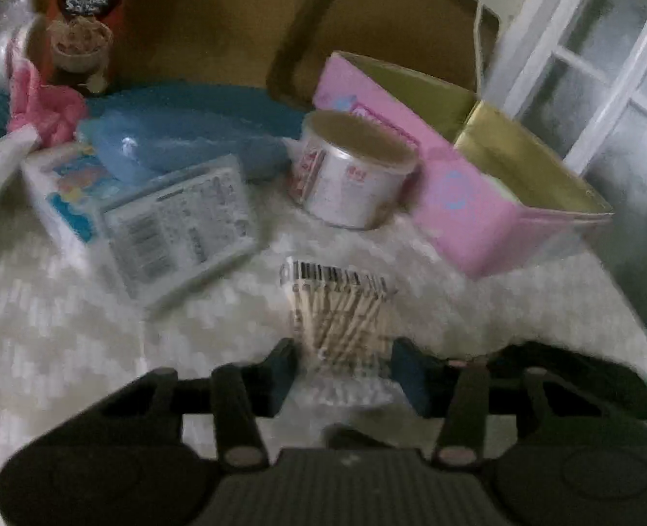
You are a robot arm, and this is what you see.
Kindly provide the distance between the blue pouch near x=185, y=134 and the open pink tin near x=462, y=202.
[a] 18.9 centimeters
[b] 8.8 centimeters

a

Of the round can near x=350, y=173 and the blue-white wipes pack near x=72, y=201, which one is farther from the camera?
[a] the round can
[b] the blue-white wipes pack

a

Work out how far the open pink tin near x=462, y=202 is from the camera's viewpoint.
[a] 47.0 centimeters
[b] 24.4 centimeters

b

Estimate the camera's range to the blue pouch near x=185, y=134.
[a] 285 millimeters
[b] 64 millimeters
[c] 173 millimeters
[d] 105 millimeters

c

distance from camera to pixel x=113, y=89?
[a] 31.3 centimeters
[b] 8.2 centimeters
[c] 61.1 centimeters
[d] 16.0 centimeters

a

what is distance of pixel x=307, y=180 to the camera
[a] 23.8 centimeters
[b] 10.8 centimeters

a

